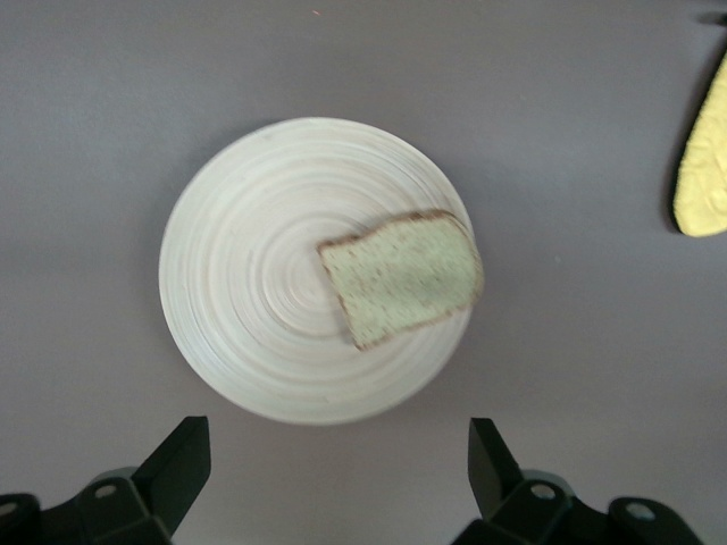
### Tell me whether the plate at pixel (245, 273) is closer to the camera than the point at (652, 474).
Yes

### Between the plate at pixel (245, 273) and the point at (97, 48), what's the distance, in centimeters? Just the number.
22.9

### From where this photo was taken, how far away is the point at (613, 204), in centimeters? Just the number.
49.7

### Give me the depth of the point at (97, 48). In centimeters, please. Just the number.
37.1

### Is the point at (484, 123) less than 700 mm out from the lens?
Yes

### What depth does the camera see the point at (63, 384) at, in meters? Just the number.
0.440

